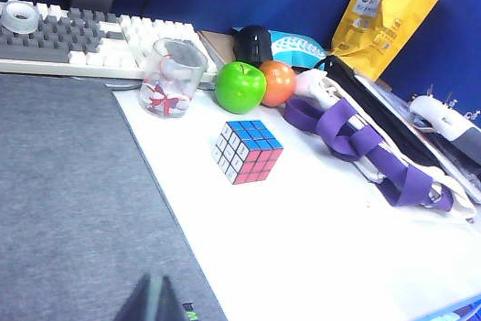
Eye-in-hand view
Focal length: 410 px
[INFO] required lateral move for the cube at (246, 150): right
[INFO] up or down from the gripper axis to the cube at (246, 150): down
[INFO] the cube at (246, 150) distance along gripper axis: 0.34 metres
